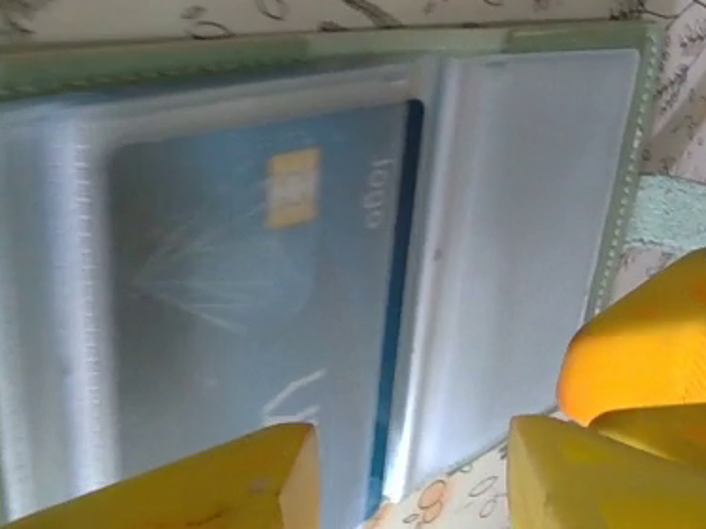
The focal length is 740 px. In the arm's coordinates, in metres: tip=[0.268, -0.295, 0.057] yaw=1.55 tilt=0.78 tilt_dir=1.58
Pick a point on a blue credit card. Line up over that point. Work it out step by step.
Blue credit card: pixel (246, 280)
Spot straight below the gripper: (282, 357)
Gap right in the picture ≈ -0.005 m
Gap up in the picture ≈ 0.017 m
Picture right, in the arm's axes = (cos(yaw), sin(yaw)) = (cos(1.55), sin(1.55)) = (0.021, 1.000)
Picture up, in the arm's axes = (-sin(yaw), cos(yaw)) = (-1.000, 0.021)
Move = gap right * picture right + gap up * picture up = -0.005 * (0.021, 1.000) + 0.017 * (-1.000, 0.021) = (-0.017, -0.005) m
Target = tip + move = (0.268, -0.295) + (-0.017, -0.005) = (0.251, -0.300) m
Distance to move = sqrt((-0.017)^2 + (-0.005)^2) = 0.018 m
Lined up before the move (within 0.02 m)? 0.018 < 0.02, so yes
